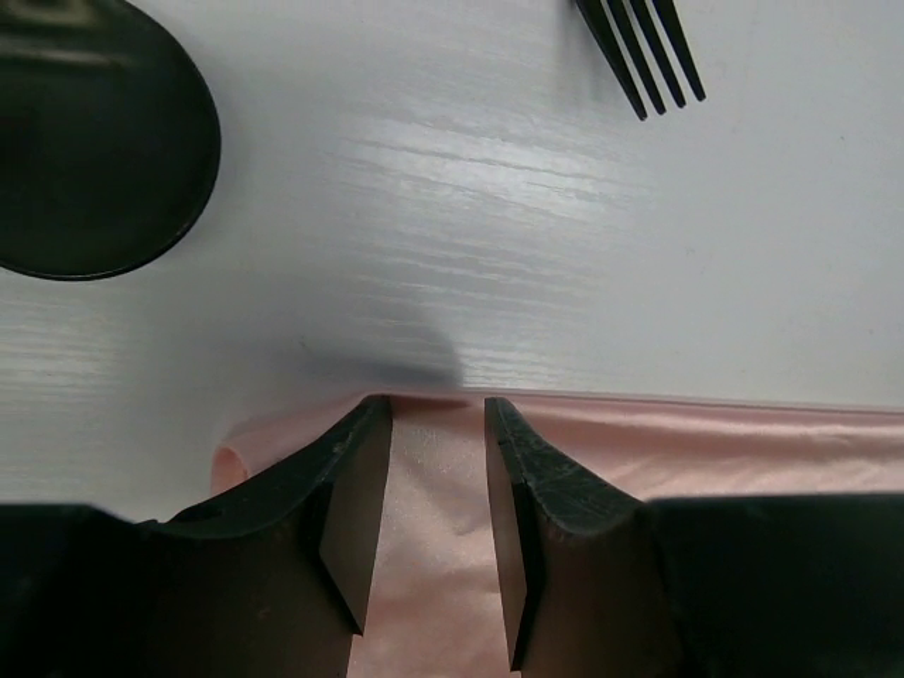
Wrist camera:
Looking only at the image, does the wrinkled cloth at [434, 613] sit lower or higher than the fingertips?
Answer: Lower
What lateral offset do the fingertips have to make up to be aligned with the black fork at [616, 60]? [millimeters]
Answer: Right: 47 millimeters
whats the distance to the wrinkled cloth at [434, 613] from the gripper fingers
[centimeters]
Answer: 7.9 centimeters
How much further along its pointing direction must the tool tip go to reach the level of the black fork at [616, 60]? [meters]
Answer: 0.062 meters
